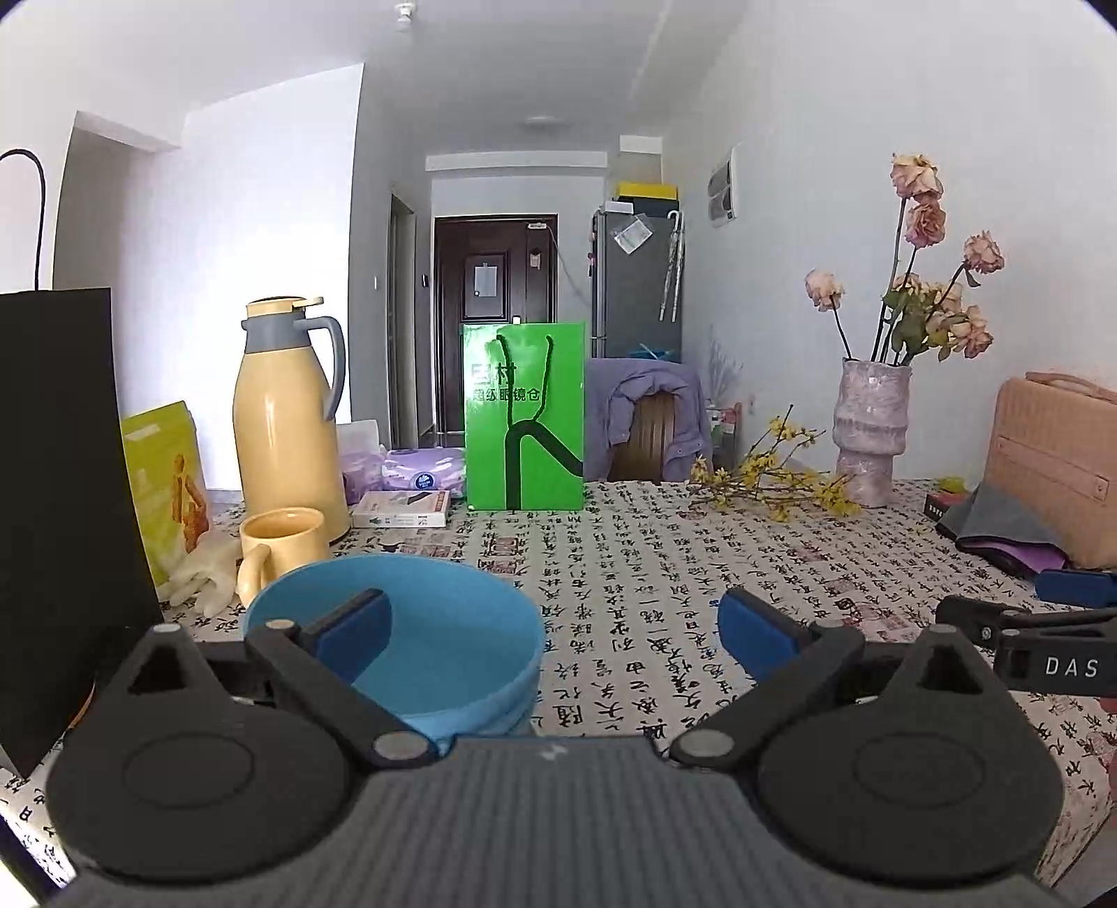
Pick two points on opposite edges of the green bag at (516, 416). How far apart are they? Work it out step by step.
Actual size ≈ 16.9 cm
Edges: (465, 417), (583, 416)
Size in the image = √((583 - 465)² + (417 - 416)²) = 118 px
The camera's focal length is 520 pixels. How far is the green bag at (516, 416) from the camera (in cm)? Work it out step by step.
Depth = focal length · actual size / size in the image = 520 · 16.9 / 118 = 74.5 cm
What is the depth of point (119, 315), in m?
2.558
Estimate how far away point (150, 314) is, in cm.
258.5
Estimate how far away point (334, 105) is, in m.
2.346
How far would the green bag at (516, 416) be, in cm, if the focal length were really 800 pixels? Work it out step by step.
Depth = focal length · actual size / size in the image = 800 · 16.9 / 118 = 114.6 cm
